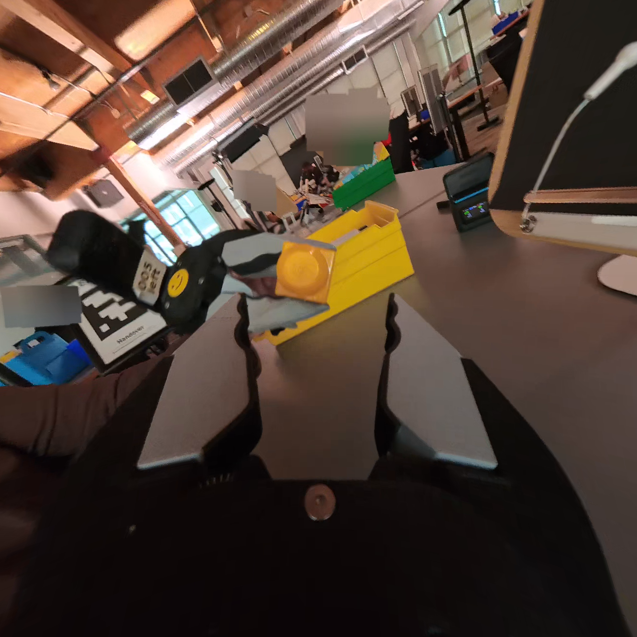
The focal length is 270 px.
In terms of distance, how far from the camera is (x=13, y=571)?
256mm

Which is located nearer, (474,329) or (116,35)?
(474,329)

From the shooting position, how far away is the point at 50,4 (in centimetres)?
240.1

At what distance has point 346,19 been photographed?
4.847 metres

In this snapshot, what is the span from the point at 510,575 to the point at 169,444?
6.9 cm

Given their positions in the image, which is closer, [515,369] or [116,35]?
[515,369]

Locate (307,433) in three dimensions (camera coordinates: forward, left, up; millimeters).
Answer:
(273, 12, -117)

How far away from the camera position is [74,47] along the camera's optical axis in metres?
2.604

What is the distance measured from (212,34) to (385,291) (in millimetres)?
5057

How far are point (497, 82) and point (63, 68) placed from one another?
473.3 cm

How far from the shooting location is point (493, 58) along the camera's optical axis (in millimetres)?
1911

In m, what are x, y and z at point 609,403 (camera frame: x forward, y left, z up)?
(0.163, -0.177, -0.052)

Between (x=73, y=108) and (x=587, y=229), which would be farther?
(x=73, y=108)

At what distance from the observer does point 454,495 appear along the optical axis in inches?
2.14

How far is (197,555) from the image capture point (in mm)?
43

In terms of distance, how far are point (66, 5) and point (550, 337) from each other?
473.6 cm

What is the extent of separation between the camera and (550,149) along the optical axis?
18.8cm
